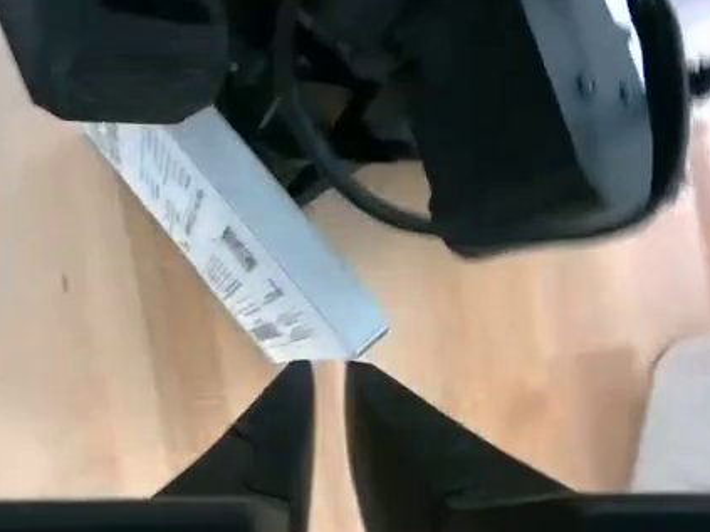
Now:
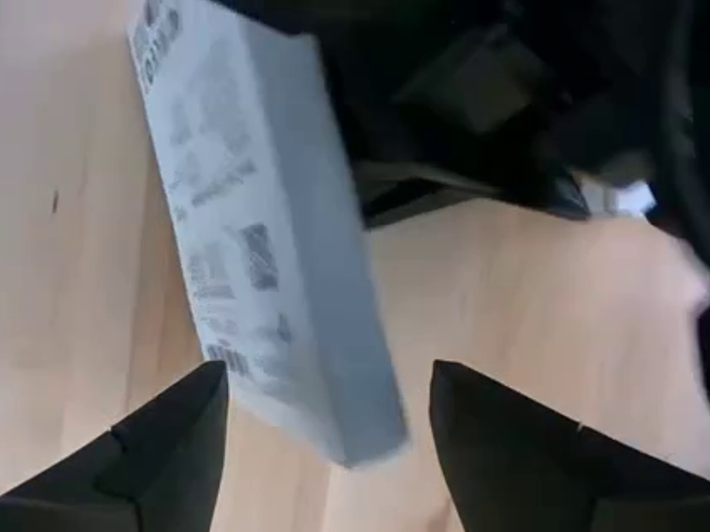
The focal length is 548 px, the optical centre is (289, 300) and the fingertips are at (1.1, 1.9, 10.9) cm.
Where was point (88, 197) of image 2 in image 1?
[87, 271]
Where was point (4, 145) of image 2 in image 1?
[14, 251]
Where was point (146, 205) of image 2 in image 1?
[135, 261]
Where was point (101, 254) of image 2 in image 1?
[110, 310]
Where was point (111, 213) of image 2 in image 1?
[109, 277]
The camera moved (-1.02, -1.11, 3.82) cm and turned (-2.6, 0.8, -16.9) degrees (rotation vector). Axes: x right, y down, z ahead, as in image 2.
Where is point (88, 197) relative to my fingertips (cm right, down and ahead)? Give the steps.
Match in image 1: (87, 271)
Lens distortion: small
Corrected for the turn = (87, 271) rotated by (2.6, -0.8, 16.9) degrees = (98, 187)
Disparity in x = 98 - 88 = 10 px
Pixels from centre = 98 - 289 = -191 px
Depth = (focal length * move right - pixels from centre * move ahead) / disparity = (548 * (-1.02) - (-191) * 3.82) / 10 = (-558.96 - (-729.62)) / 10 = 170.66 / 10 = 17.1 cm
Right of the camera = (x - centre x) * depth / focal length = (88 - 289) * 17.1 / 548 = -6.3 cm
Down from the camera = (y - centre y) * depth / focal length = (197 - 300) * 17.1 / 548 = -3.2 cm
Offset = (right, down, depth) - fingertips = (-6.3, -3.2, 17.1) - (1.1, 1.9, 10.9) = (-7.4, -5.1, 6.2) cm
If I closed now, would that point be between the fingertips? no
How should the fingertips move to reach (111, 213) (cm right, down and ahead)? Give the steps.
Match in image 1: (109, 277)
Lens distortion: small
Corrected for the turn = (109, 277) rotated by (2.6, -0.8, 16.9) degrees = (118, 199)
Disparity in y = 199 - 213 = -14 px
Pixels from centre = 199 - 300 = -101 px
Depth = (focal length * move down - pixels from centre * move ahead) / disparity = (548 * (-1.11) - (-101) * 3.82) / (-14) = (-608.28 - (-385.82)) / (-14) = -222.46 / (-14) = 15.9 cm
Right of the camera = (x - centre x) * depth / focal length = (111 - 289) * 15.9 / 548 = -5.2 cm
Down from the camera = (y - centre y) * depth / focal length = (213 - 300) * 15.9 / 548 = -2.5 cm
Offset = (right, down, depth) - fingertips = (-5.2, -2.5, 15.9) - (1.1, 1.9, 10.9) = (-6.3, -4.4, 5.0) cm
If I closed now, would that point be between the fingertips? no
